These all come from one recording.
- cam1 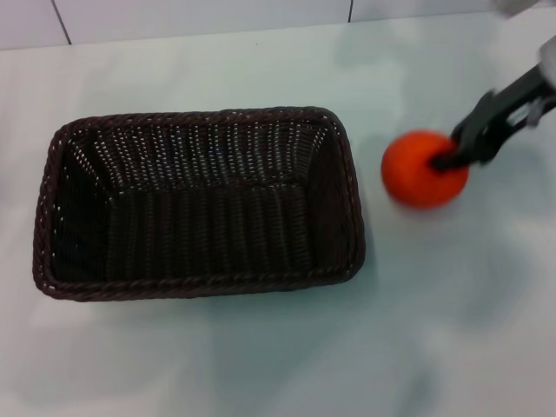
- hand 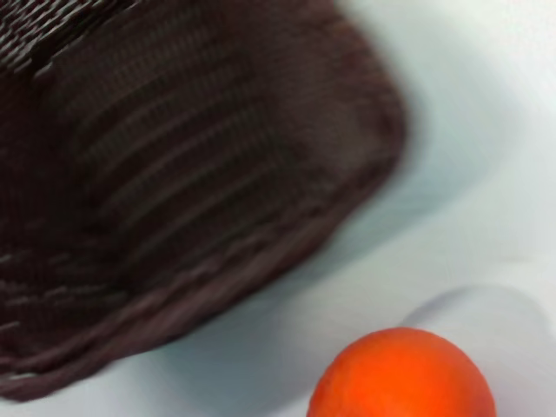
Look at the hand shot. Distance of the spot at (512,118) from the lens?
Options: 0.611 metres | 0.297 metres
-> 0.297 metres
